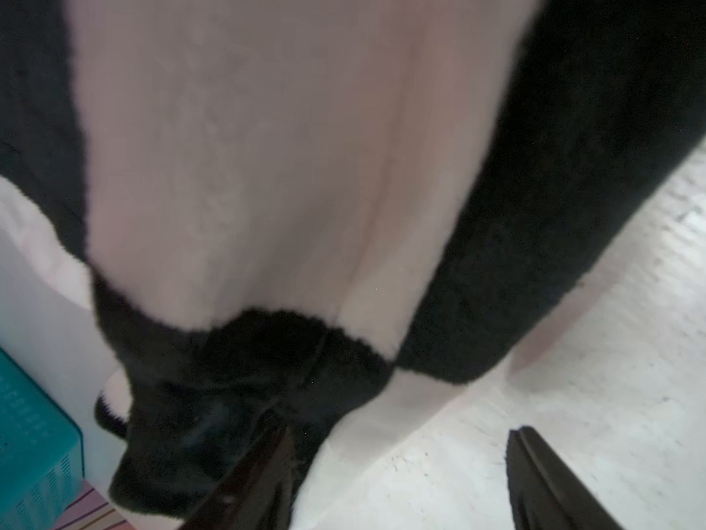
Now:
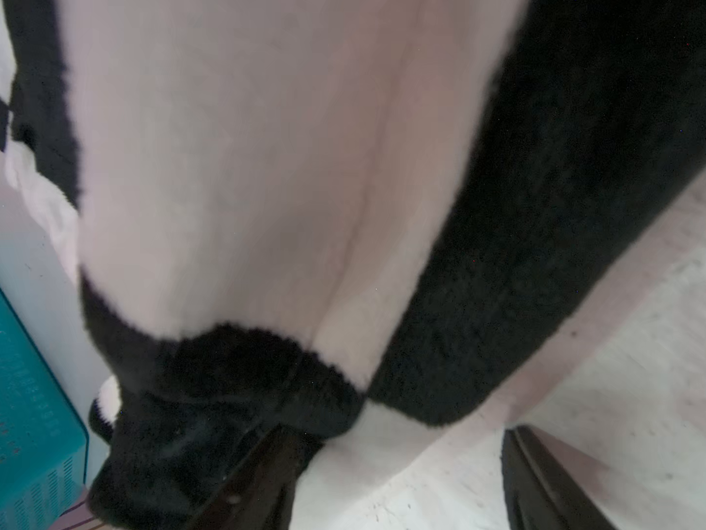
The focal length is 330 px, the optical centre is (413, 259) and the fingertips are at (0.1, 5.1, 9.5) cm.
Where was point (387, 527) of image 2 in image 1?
[405, 474]
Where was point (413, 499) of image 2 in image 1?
[430, 448]
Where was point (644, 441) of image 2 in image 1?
[644, 372]
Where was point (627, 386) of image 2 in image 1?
[629, 326]
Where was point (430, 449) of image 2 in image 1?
[450, 404]
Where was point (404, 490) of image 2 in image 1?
[422, 441]
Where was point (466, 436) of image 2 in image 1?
[483, 385]
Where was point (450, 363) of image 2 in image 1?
[476, 325]
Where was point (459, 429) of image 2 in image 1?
[479, 383]
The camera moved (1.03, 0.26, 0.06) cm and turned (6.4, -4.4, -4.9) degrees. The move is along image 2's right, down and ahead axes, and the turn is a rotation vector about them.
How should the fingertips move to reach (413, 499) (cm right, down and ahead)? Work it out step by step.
Same point in image 1: (430, 448)
Lens distortion: small
With the camera's turn undone = (430, 448) rotated by (-6.4, 4.4, 4.9) degrees = (439, 504)
Parallax in x = 439 - 413 = 26 px
Pixels from centre = 439 - 413 = 26 px
Depth = (focal length * move right - pixels from centre * move ahead) / parallax = (330 * 1.03 - 26 * 0.06) / 26 = (339.9 - 1.56) / 26 = 338.34 / 26 = 13.0 cm
Right of the camera: about 0.0 cm
Down from the camera: about 8.8 cm
From the fingertips = (right, down, depth) - fingertips = (0.0, 8.8, 13.0) - (0.1, 5.1, 9.5) = (-0.1, 3.7, 3.5) cm
Between the fingers? no
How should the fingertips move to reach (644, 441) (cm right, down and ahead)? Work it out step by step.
Same point in image 1: (644, 372)
Lens distortion: small
With the camera's turn undone = (644, 372) rotated by (-6.4, 4.4, 4.9) degrees = (684, 447)
Parallax in x = 684 - 644 = 40 px
Pixels from centre = 684 - 413 = 271 px
Depth = (focal length * move right - pixels from centre * move ahead) / parallax = (330 * 1.03 - 271 * 0.06) / 40 = (339.9 - 16.26) / 40 = 323.64 / 40 = 8.1 cm
Right of the camera: about 5.7 cm
Down from the camera: about 4.2 cm
From the fingertips = (right, down, depth) - fingertips = (5.7, 4.2, 8.1) - (0.1, 5.1, 9.5) = (5.6, -0.9, -1.4) cm
Between the fingers? no
